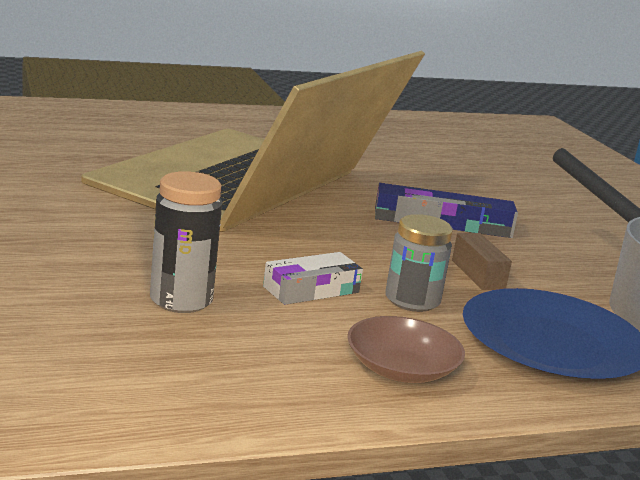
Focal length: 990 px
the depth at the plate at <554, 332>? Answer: 107.7 cm
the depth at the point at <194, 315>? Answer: 101.7 cm
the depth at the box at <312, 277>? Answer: 107.0 cm
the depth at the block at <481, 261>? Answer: 116.7 cm
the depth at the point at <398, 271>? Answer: 107.8 cm
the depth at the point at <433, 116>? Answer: 187.7 cm
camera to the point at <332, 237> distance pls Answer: 125.8 cm
